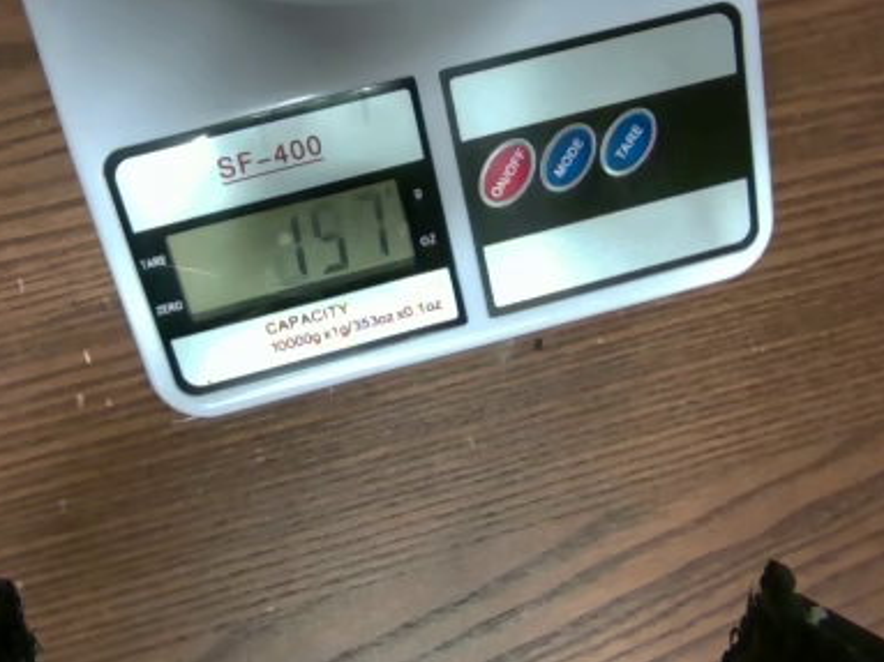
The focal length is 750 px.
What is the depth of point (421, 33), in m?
0.156
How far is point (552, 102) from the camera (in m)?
0.164
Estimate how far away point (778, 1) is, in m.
0.186
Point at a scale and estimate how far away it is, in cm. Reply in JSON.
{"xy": [95, 81], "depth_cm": 15.1}
